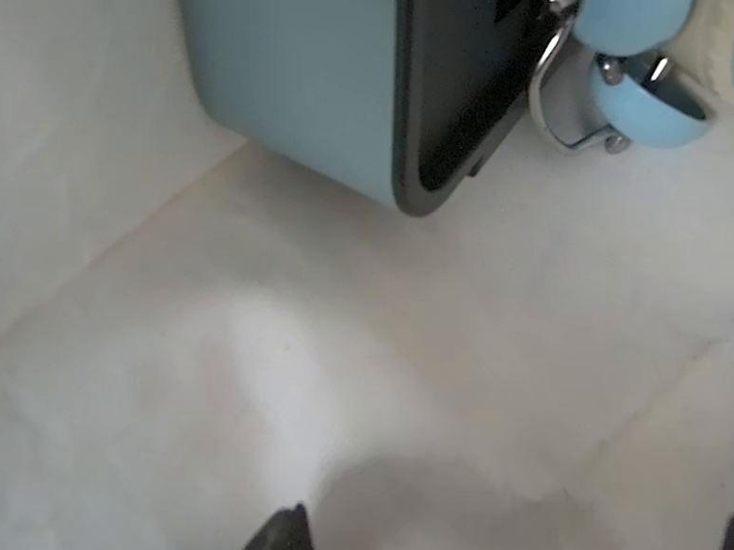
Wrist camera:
the surface at (x=671, y=202) or the surface at (x=356, y=35) nearer to camera

That's the surface at (x=356, y=35).

Along the viewing direction, how far away is the surface at (x=614, y=200)?

I'd estimate 14.0 centimetres.

how far apart the surface at (x=614, y=200) and the surface at (x=709, y=121)

Estimated: 3.5 centimetres.

Which is closest to the camera between the surface at (x=597, y=42) and the surface at (x=709, y=121)?

The surface at (x=597, y=42), by the look of it.

The surface at (x=213, y=55) is how far from the camera?

11.9 centimetres.

